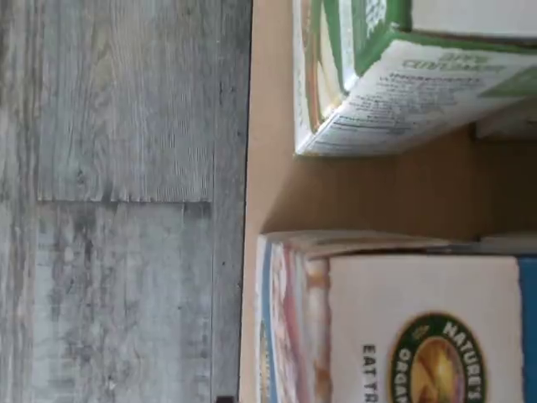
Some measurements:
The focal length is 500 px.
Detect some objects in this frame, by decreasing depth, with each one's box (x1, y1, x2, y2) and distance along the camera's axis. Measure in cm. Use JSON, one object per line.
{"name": "green and white box", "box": [294, 0, 537, 156], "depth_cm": 14.1}
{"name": "white Nature's Path box", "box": [257, 232, 537, 403], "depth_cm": 10.8}

